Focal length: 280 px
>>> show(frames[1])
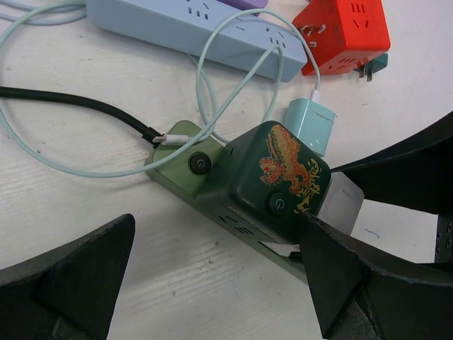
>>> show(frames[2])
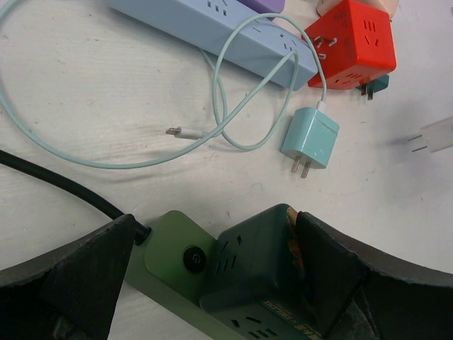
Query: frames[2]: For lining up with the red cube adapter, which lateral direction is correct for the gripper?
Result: right
